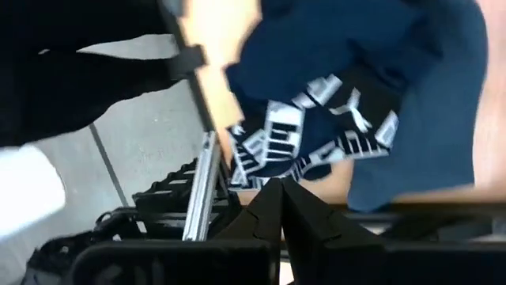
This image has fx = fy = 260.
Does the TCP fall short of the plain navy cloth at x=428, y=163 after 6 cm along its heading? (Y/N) Y
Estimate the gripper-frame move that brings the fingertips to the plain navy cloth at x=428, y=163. 13.3 cm right, 3.3 cm down, 9.5 cm forward
